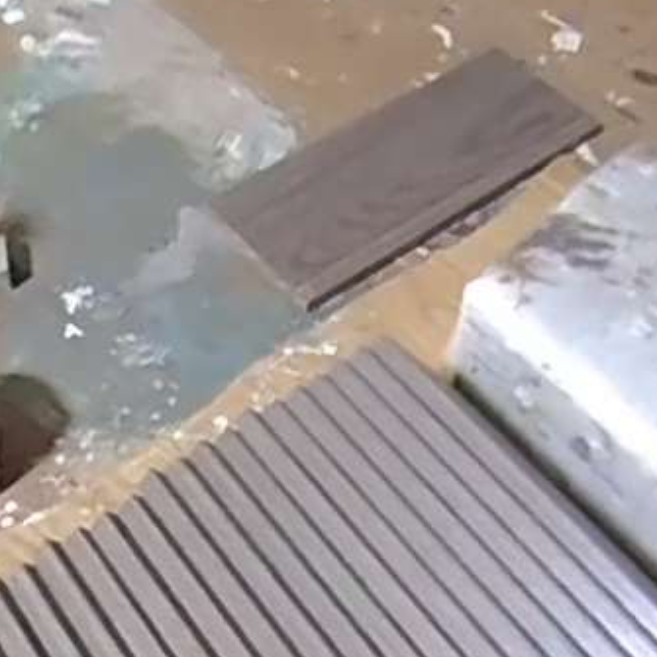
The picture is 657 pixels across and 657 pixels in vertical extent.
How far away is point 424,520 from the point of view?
0.560m

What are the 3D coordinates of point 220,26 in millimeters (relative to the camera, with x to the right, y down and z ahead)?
(-92, -258, 978)

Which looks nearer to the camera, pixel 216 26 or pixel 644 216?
pixel 644 216

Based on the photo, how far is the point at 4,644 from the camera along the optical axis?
50.5cm

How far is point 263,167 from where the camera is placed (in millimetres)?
877

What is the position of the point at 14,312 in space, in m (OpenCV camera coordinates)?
(-0.205, -0.011, 0.761)

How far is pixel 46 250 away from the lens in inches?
31.48

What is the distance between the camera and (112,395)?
726mm

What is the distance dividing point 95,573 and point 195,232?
33.5 centimetres

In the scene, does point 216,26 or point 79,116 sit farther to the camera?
point 216,26

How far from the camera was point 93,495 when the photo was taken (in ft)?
2.216

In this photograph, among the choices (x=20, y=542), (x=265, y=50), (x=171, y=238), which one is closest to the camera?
(x=20, y=542)

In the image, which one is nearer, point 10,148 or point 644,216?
point 644,216

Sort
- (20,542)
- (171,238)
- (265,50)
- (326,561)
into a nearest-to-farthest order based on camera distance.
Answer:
(326,561) → (20,542) → (171,238) → (265,50)

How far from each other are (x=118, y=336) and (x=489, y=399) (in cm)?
24.6

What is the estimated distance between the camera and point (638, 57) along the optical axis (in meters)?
0.991

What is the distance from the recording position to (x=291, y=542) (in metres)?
0.547

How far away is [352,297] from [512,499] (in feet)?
0.843

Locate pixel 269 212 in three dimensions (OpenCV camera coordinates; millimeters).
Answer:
(-42, -83, 818)

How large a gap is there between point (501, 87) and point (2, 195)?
0.392m

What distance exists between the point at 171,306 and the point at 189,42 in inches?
11.13

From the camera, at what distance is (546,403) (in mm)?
652

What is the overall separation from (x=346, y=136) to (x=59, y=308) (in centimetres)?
24.8
